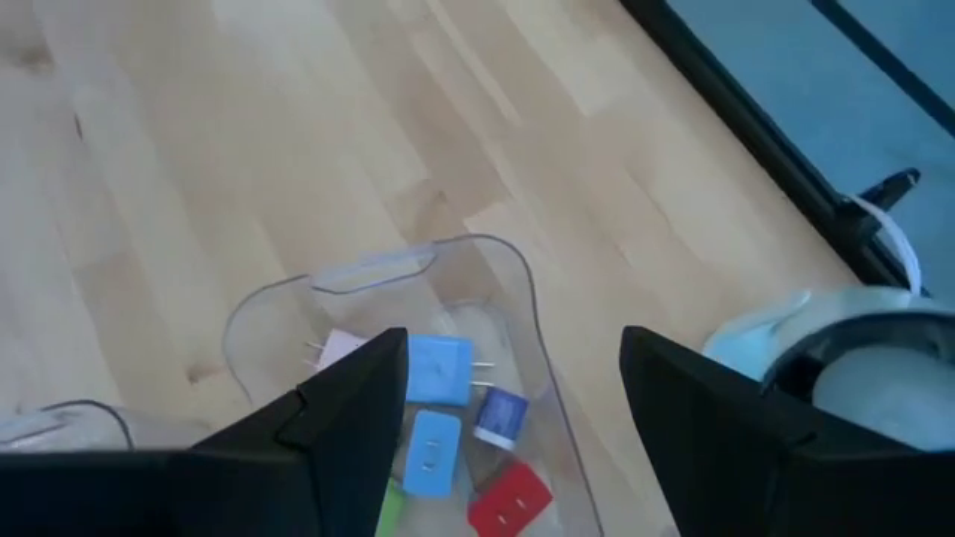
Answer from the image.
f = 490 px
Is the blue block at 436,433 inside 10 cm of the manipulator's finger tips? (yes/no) No
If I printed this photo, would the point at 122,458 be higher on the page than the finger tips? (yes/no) No
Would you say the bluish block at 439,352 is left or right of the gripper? Left
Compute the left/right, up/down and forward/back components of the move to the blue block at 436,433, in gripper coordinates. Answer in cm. 3.4 cm left; 13.7 cm down; 13.7 cm forward
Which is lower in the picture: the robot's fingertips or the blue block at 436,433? The blue block at 436,433
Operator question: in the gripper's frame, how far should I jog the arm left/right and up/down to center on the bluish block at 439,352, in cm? 3.5 cm left; 11.4 cm down
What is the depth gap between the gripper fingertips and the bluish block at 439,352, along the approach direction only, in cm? About 18.9 cm
